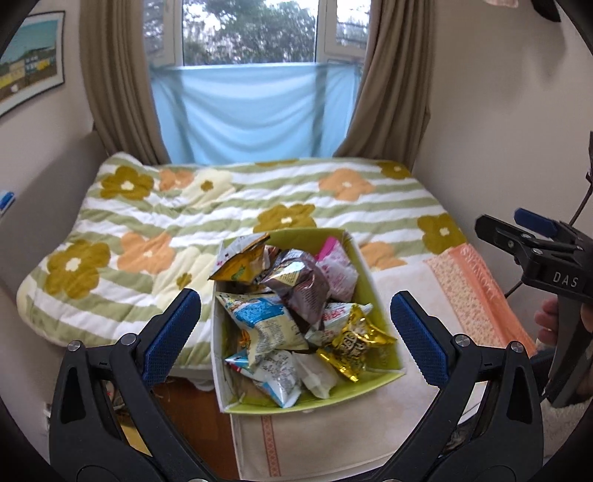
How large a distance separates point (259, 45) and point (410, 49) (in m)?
0.908

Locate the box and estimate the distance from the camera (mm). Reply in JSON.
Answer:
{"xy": [365, 293], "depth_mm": 360}

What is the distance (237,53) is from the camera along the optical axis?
1024 millimetres

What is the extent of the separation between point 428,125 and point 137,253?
169.4 centimetres

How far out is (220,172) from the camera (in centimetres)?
111.0

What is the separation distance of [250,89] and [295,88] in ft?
0.899

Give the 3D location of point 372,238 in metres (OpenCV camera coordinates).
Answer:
(0.297, 0.043, 0.871)

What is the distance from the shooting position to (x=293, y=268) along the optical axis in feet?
1.070

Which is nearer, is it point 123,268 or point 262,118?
point 123,268

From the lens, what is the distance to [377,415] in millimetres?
269

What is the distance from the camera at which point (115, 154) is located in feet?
3.109

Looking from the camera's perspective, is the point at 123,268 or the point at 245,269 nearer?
the point at 245,269

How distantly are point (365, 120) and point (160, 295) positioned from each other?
1.414 m

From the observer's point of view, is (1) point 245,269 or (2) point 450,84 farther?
(2) point 450,84

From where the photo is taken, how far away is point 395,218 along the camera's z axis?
95.6cm

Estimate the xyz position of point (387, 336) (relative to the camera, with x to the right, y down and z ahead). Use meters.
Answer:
(0.127, 0.154, 0.279)

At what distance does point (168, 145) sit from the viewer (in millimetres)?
1192

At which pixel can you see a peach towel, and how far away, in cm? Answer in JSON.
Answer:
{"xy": [426, 297], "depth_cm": 46.2}

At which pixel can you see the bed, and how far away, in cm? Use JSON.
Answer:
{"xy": [237, 208], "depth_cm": 98.9}

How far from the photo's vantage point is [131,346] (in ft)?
0.206
